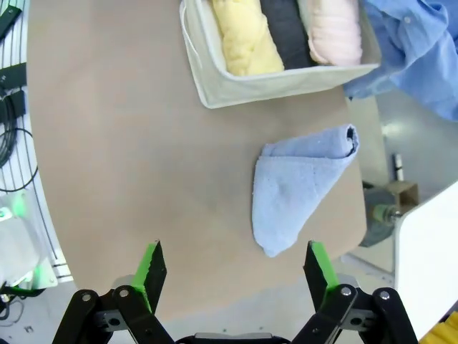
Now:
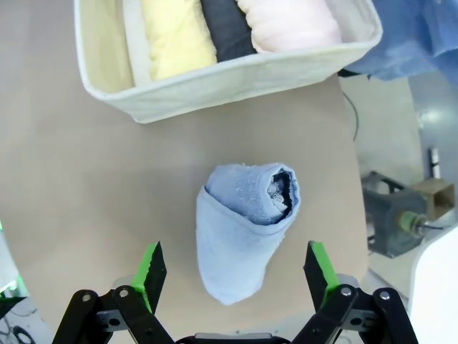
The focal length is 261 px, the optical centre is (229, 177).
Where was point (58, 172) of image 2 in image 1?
[125, 145]
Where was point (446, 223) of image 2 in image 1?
hidden
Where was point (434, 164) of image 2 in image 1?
[397, 168]
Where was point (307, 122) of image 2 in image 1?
[323, 117]
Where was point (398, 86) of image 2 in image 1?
[366, 99]
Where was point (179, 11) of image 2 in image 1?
[256, 27]
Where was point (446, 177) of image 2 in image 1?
[408, 179]
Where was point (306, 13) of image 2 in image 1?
[342, 43]
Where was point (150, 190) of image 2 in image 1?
[213, 162]
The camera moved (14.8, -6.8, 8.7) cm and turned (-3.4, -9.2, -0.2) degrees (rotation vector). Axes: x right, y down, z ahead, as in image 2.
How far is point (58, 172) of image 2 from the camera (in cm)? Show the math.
In image 1: (125, 145)
Lens distortion: too large to triangulate
Depth ≈ 32.2 cm
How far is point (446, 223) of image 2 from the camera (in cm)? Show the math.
In image 1: hidden, so can't triangulate
Depth ≈ 117.6 cm
